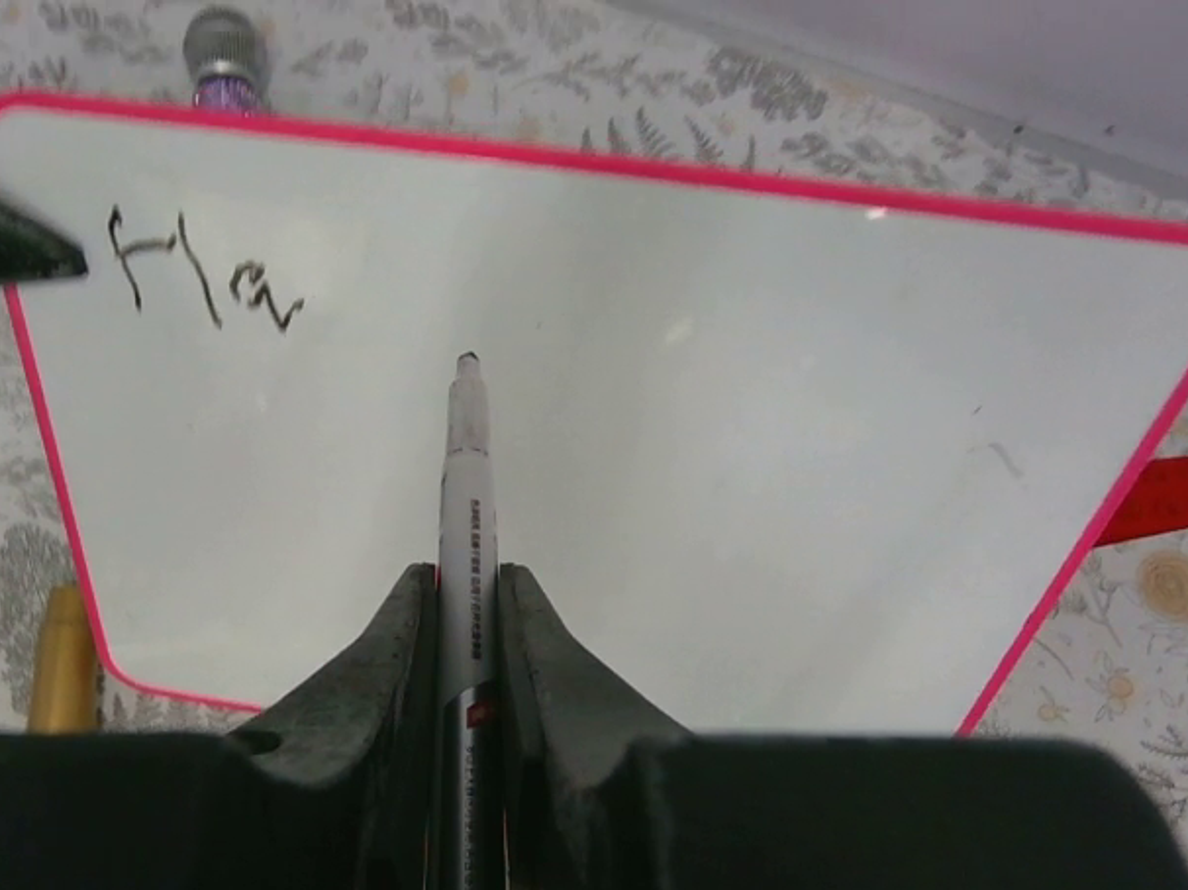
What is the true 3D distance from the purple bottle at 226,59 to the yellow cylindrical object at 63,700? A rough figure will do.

15 inches

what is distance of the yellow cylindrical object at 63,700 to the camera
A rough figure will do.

17 inches

